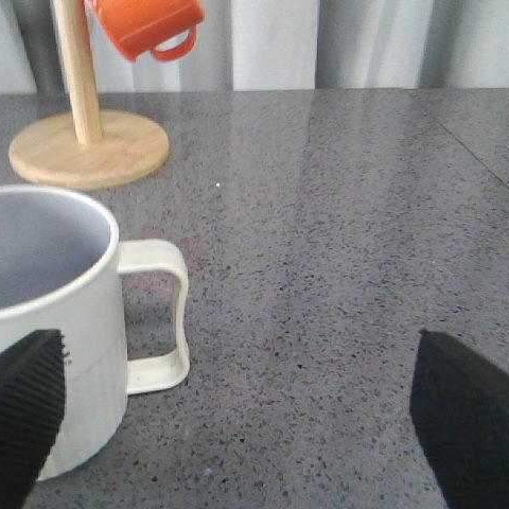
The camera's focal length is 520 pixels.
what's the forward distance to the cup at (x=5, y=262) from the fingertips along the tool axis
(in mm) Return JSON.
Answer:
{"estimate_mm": 115}
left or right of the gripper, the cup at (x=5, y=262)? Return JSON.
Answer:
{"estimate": "left"}
